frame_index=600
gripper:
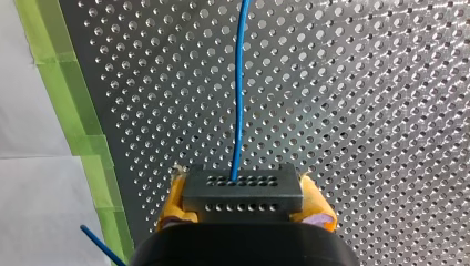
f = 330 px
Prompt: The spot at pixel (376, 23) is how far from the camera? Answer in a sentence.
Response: Its depth is about 14 in.

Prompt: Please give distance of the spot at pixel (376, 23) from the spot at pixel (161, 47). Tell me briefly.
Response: Roughly 9 in.

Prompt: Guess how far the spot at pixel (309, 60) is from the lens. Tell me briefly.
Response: Around 15 in.

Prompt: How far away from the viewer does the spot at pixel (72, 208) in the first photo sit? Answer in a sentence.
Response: The depth is 19 in.

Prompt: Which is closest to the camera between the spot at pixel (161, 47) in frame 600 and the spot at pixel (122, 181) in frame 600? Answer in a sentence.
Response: The spot at pixel (161, 47) in frame 600 is closest.

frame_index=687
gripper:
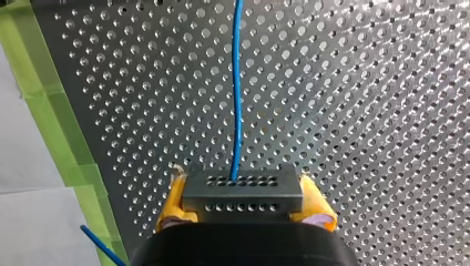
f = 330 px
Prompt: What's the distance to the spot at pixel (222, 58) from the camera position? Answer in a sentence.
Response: The depth is 14 in.

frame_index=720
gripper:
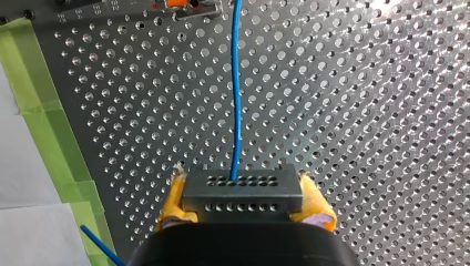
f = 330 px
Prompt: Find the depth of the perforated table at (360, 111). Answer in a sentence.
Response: Its depth is about 15 in.

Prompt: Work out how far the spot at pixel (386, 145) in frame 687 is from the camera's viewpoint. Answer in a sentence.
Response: Its depth is about 16 in.

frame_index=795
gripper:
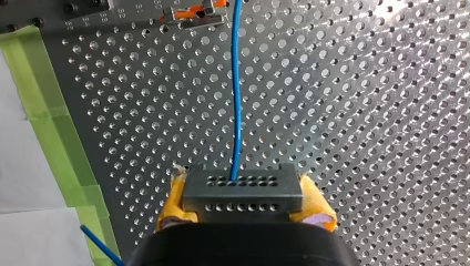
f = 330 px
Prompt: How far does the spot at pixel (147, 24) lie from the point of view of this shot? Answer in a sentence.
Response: It's roughly 14 in from the lens.

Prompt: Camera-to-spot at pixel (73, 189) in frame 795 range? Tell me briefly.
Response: Approximately 17 in.

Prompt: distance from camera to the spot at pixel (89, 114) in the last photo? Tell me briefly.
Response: 15 in, roughly.

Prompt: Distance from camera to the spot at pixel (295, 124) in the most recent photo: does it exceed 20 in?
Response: No.

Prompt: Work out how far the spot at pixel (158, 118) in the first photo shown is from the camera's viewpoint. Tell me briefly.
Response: Somewhere near 16 in.

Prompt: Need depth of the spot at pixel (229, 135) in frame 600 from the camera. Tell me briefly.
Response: Close to 16 in.

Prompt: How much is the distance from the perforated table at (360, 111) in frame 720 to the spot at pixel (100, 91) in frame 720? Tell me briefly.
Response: Best guess: 11 in.

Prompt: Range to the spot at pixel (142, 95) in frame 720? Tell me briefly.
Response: Depth: 15 in.

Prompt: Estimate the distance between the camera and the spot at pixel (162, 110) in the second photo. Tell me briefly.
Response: Estimated at 15 in.

